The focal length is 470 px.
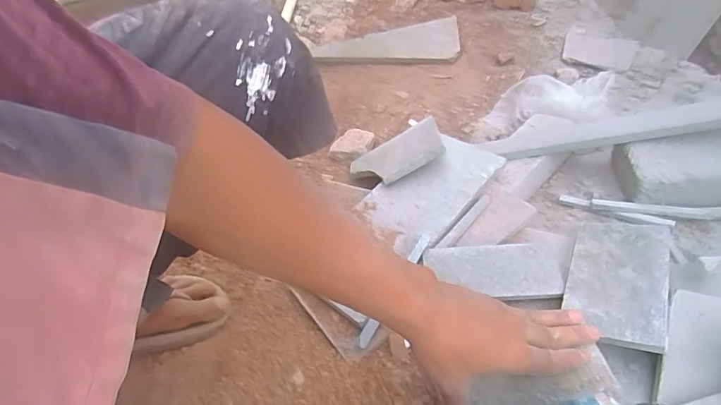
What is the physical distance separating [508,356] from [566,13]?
81.2 centimetres

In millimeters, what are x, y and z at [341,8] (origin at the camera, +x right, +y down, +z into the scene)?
(-41, -421, 1017)

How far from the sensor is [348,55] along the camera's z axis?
933 mm

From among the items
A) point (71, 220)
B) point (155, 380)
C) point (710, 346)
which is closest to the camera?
point (71, 220)

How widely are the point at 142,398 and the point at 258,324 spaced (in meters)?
0.152

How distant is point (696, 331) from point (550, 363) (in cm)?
17.1

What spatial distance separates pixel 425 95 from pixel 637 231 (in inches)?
17.73

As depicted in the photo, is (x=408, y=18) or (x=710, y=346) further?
(x=408, y=18)

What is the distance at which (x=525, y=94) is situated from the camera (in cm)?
75.6

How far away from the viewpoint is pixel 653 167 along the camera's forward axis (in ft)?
1.920

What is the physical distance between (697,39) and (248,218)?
5.346ft

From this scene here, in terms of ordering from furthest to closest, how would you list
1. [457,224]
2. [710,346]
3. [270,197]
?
[457,224] → [710,346] → [270,197]

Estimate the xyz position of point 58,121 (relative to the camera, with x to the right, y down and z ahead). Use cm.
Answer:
(-9.6, -2.6, 14.8)

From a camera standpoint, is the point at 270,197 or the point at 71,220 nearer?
the point at 71,220

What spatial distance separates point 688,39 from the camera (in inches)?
56.10

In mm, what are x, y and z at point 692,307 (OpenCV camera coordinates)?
(326, 104, 460)

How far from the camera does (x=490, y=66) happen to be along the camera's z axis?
898 millimetres

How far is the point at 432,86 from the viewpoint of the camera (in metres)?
0.879

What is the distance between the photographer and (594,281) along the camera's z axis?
0.505 metres

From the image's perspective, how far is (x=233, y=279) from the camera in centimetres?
66.4

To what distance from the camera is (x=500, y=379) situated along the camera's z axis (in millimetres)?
429

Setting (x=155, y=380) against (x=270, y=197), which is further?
(x=155, y=380)

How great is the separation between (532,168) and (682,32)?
1.168 meters
